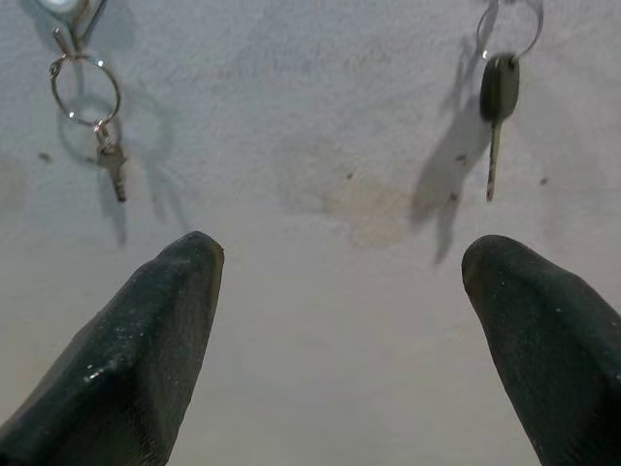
Prompt: The spot at pixel (78, 341) nearer to the lens than the spot at pixel (55, 135)? Answer yes or no.
Response: yes

Prompt: what's the real distance the spot at pixel (156, 235) to the spot at pixel (55, 135)
Give it in cm. Answer in a sentence.
Response: A string stretched from the spot at pixel (156, 235) to the spot at pixel (55, 135) would measure 8.4 centimeters.

Prompt: quick q: the spot at pixel (216, 175) under 10 centimeters from the cam? Answer yes or no.
Response: no

